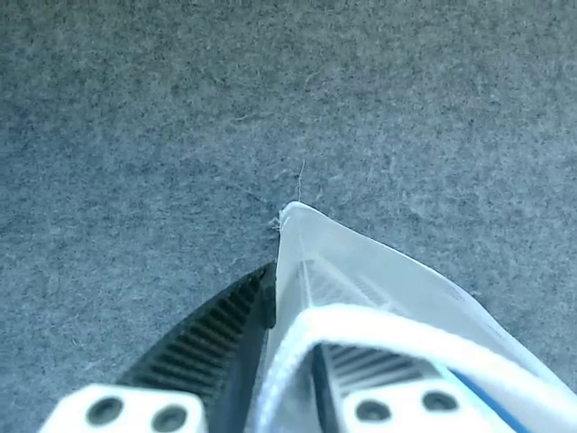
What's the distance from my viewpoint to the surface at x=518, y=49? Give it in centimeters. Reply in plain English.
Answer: The surface at x=518, y=49 is at a depth of 27.8 centimeters.
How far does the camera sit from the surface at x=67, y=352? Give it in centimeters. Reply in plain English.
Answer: The range from the camera to the surface at x=67, y=352 is 27.5 centimeters.
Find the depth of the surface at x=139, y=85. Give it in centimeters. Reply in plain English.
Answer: The surface at x=139, y=85 is at a depth of 27.5 centimeters.
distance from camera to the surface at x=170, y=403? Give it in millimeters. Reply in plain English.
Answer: The range from the camera to the surface at x=170, y=403 is 73 millimeters.
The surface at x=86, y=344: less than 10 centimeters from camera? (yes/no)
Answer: No
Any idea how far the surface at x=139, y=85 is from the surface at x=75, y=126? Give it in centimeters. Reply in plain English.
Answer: distance from the surface at x=139, y=85 to the surface at x=75, y=126 is roughly 5.1 centimeters
